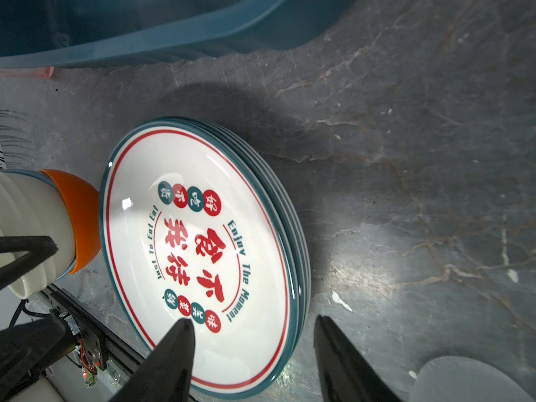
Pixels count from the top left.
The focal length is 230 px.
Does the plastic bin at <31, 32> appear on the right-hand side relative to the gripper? no
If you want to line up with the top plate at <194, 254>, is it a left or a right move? left
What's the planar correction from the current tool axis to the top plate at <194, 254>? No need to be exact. left by 5 centimeters, down by 3 centimeters
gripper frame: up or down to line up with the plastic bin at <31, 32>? up
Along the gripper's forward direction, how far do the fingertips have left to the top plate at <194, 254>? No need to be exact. 8 centimeters
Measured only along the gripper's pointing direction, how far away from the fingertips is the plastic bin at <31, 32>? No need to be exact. 22 centimeters
